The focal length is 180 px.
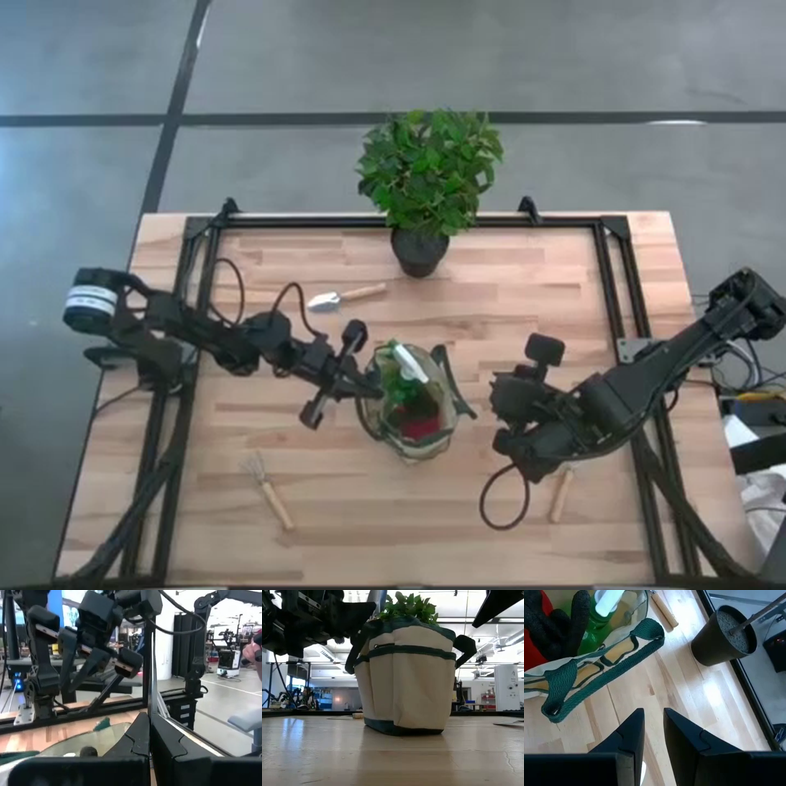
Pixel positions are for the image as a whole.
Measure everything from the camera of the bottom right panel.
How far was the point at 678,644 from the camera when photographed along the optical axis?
1.381 ft

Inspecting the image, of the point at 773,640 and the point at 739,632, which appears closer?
the point at 739,632

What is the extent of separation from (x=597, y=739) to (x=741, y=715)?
0.351m

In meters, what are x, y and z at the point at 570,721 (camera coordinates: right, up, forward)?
(-0.123, -0.049, 0.250)

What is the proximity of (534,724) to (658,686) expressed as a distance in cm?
21.7

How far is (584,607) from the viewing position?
159 millimetres

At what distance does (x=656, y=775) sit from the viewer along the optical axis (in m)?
0.291

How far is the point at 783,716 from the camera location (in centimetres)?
223.0

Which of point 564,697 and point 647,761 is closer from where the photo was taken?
point 564,697

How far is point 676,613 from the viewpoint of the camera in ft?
1.500

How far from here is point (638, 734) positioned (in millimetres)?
72

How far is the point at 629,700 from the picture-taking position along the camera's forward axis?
0.310 metres

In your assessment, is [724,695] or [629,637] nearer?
[629,637]

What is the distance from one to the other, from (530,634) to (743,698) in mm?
475

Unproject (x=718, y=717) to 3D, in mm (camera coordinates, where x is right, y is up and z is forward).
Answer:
(139, -65, 408)

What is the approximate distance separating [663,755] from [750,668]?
7.369 feet

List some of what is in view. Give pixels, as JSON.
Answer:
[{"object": "green spray bottle", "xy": [599, 620]}]

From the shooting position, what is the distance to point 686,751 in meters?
0.074
